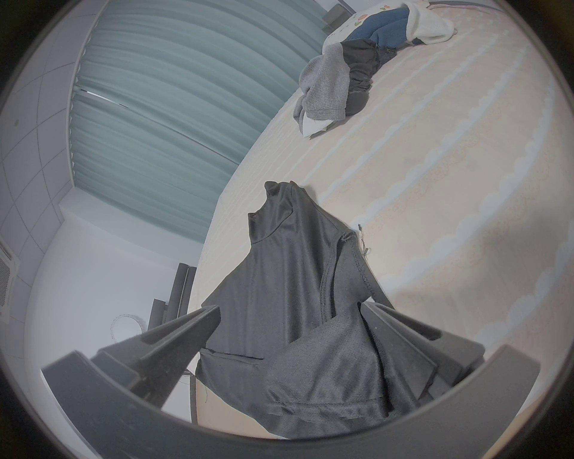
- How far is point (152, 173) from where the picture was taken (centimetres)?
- 141 centimetres.
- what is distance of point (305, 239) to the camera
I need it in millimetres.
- 207 millimetres.
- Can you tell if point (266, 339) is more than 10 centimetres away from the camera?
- Yes.
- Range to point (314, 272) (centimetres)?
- 18 centimetres.
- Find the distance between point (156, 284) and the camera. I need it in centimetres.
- 175 centimetres.
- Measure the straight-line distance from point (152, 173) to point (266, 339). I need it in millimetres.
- 2130 millimetres.
